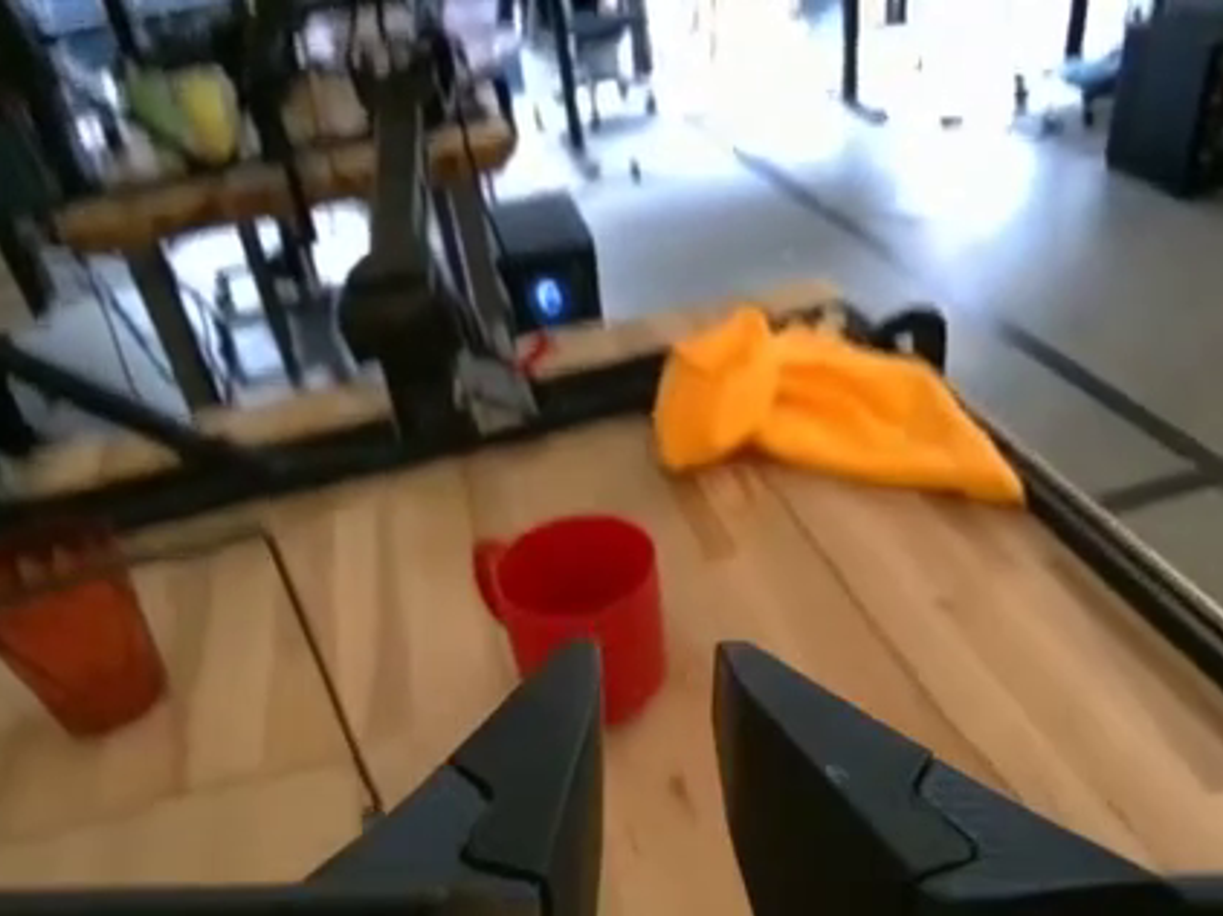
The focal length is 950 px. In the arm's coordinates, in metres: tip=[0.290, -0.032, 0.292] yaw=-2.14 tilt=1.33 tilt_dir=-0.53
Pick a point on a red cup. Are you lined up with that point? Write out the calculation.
Red cup: at (572, 578)
Where the gripper would land if lowered straight down: below the picture
Error right in the picture ≈ -0.057 m
Error up in the picture ≈ 0.345 m
Picture right, in the arm's axes = (cos(yaw), sin(yaw)) = (cos(-2.14), sin(-2.14)) = (-0.539, -0.842)
Picture up, in the arm's axes = (-sin(yaw), cos(yaw)) = (0.842, -0.539)
Move = error right * picture right + error up * picture up = -0.057 * (-0.539, -0.842) + 0.345 * (0.842, -0.539) = (0.321, -0.138) m
Target = tip + move = (0.290, -0.032) + (0.321, -0.138) = (0.611, -0.170) m
Distance to move = sqrt(0.321^2 + (-0.138)^2) = 0.349 m
Lined up (within 0.02 m)? 0.349 >= 0.02, so no
